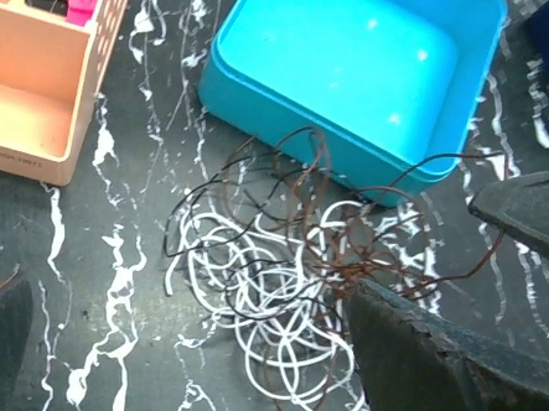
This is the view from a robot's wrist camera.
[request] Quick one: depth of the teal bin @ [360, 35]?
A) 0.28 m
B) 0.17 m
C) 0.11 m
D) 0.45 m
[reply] D
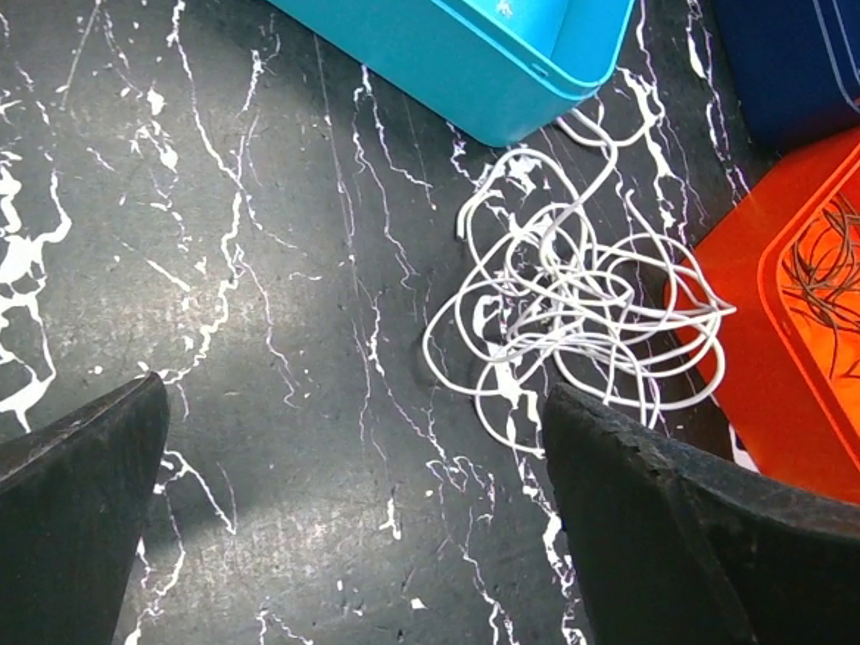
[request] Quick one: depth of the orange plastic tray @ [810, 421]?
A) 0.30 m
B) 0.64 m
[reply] A
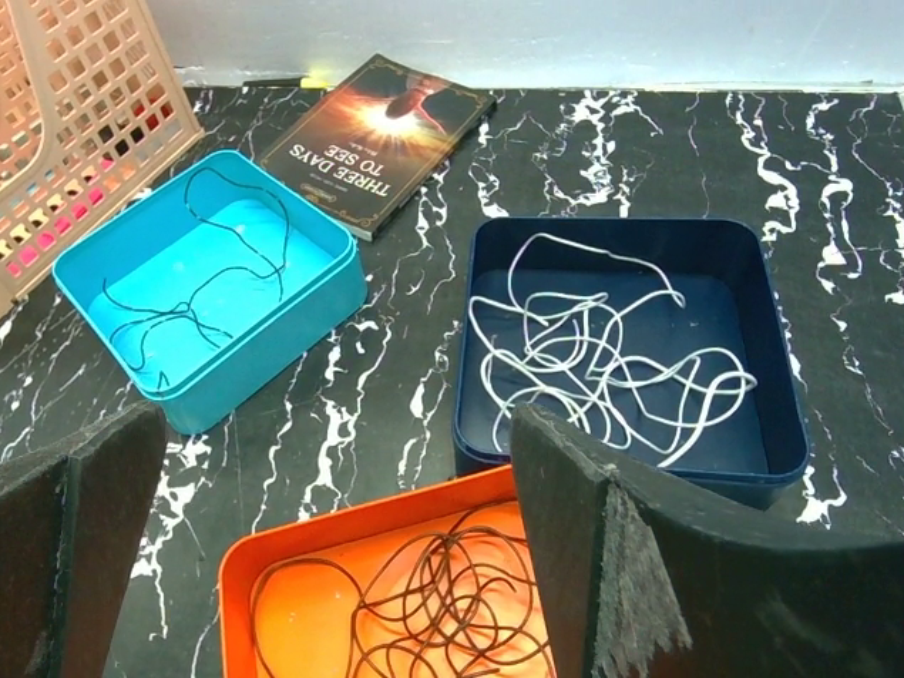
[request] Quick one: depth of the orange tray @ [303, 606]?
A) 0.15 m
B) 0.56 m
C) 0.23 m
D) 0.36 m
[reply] D
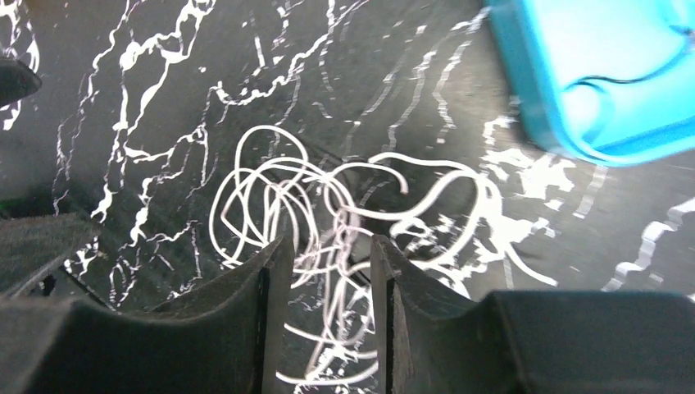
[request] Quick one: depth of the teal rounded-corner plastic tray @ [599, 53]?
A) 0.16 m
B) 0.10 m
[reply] A
